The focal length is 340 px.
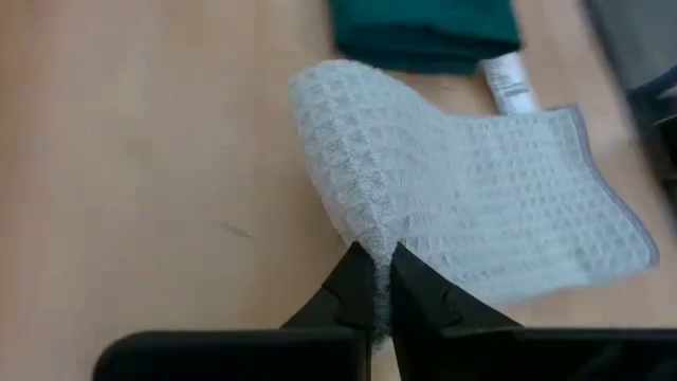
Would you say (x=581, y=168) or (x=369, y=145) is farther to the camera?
(x=581, y=168)

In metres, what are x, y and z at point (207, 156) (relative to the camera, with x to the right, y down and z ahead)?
(-0.064, -0.018, 0.164)

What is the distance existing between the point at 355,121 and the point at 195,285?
0.10 m

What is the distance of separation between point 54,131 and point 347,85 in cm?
13.3

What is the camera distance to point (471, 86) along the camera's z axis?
22.5 cm

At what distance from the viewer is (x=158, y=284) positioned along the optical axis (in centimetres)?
14.0

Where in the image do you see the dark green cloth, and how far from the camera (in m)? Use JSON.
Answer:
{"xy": [424, 31], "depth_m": 0.193}

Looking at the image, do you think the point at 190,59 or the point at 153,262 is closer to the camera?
the point at 153,262

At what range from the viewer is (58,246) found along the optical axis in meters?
0.14

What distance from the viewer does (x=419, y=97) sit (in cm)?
15.2

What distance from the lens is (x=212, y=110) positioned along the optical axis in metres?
0.17

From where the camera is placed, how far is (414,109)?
144mm

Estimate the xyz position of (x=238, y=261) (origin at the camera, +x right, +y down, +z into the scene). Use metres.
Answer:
(-0.045, 0.030, 0.151)

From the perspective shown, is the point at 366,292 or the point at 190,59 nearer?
the point at 366,292

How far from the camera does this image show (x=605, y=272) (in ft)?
0.58

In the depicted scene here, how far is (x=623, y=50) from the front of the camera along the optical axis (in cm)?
28.5

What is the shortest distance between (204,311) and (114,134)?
9.1cm

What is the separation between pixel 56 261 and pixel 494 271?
0.18m
